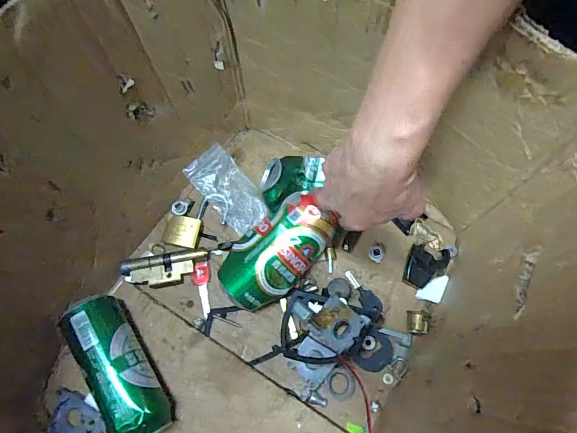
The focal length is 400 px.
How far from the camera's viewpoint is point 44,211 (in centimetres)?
39.8

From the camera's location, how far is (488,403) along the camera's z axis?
266 mm

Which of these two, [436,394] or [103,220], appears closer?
[436,394]

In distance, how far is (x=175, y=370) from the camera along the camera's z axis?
1.540 feet

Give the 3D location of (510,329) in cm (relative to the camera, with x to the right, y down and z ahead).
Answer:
(16.2, 8.2, 28.8)

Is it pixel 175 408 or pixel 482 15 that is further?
pixel 175 408

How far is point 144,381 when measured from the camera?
1.399 feet

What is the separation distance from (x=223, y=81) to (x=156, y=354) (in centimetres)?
34.6

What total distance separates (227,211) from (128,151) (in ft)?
0.49

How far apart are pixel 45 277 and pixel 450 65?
47.7 centimetres

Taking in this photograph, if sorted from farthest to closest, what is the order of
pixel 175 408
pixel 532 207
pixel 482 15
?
1. pixel 175 408
2. pixel 532 207
3. pixel 482 15

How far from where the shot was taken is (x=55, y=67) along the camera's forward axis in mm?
333

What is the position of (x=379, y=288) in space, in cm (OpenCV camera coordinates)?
(11.9, 9.5, 51.9)

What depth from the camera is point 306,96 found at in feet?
1.63

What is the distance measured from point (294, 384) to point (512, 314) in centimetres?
28.1

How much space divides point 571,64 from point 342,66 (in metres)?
0.21

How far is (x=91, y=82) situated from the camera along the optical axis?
1.224 feet

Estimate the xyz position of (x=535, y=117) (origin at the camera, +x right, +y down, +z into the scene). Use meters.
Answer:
(0.198, -0.079, 0.318)

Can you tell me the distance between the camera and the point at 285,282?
48.3 cm

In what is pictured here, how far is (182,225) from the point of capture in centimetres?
54.7

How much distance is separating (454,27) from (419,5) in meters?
0.03

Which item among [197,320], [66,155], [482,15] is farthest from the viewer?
[197,320]

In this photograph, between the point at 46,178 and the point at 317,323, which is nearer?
the point at 46,178
